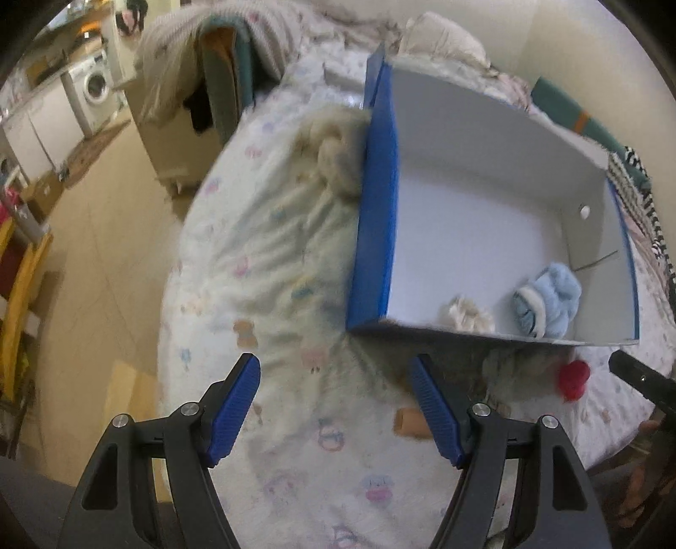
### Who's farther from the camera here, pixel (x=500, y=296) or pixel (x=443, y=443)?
pixel (x=500, y=296)

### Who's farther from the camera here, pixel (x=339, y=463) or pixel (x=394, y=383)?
pixel (x=394, y=383)

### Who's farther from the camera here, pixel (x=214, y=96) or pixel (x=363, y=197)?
pixel (x=214, y=96)

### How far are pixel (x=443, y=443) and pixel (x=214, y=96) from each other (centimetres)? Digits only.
57.8

